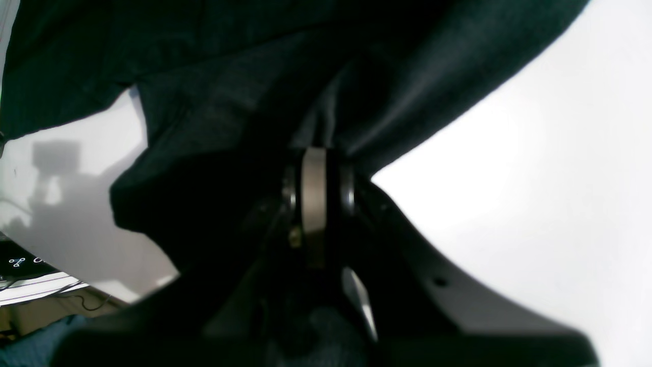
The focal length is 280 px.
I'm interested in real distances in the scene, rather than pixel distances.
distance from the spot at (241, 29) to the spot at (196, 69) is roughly 3.8 cm
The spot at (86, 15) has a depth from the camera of 19.4 cm.
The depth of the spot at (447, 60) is 17.7 cm.
